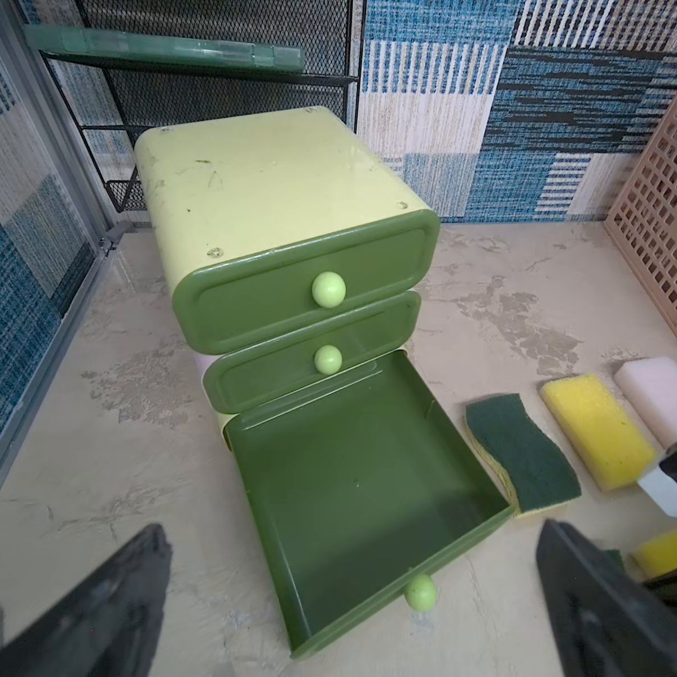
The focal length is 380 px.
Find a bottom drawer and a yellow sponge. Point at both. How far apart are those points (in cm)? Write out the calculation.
Bottom drawer: pixel (372, 492), depth ≈ 36.4 cm
Yellow sponge: pixel (616, 452), depth ≈ 38.6 cm
Offset in the image plane ≈ 25.2 cm
Depth offset = 38.6 − 36.4 = 2.2 cm
Straight-line distance = √(offset in the image plane² + depth offset²) = √(25.2² + 2.2²) = 25.3 cm
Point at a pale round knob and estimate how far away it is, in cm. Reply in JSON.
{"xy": [330, 290], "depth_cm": 27.0}
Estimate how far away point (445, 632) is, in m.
0.301
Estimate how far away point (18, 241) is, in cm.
46.5
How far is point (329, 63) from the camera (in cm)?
52.7
